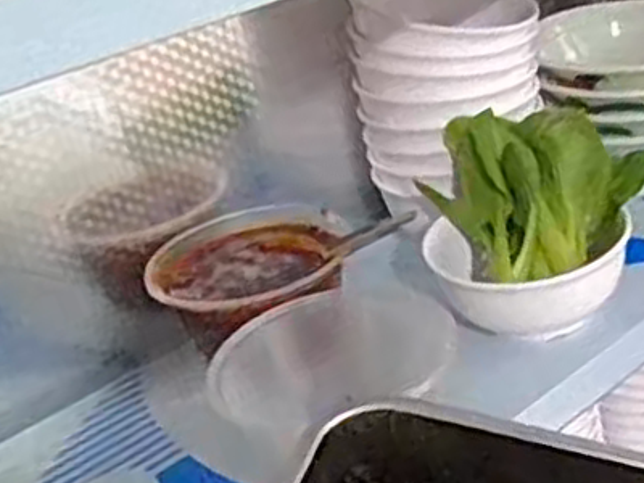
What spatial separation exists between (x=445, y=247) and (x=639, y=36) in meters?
0.323

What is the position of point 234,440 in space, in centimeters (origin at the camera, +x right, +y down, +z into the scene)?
(-4.8, 11.6, 63.8)

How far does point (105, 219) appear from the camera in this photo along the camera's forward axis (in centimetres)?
82.7

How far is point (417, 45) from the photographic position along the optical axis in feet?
2.665

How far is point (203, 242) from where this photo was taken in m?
0.842

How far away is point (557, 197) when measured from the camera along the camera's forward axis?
752mm

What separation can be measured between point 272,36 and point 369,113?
5.63 inches

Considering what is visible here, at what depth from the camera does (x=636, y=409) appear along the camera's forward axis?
39.99 inches

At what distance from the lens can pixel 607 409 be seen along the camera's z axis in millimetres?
1010

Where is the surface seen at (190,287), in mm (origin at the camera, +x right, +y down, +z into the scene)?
(-90, 32, 786)

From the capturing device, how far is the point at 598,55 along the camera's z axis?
0.934 metres

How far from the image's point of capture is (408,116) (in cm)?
83.9

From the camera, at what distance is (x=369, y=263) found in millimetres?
874

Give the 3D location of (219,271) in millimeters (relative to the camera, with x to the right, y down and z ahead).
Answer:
(-71, 21, 802)
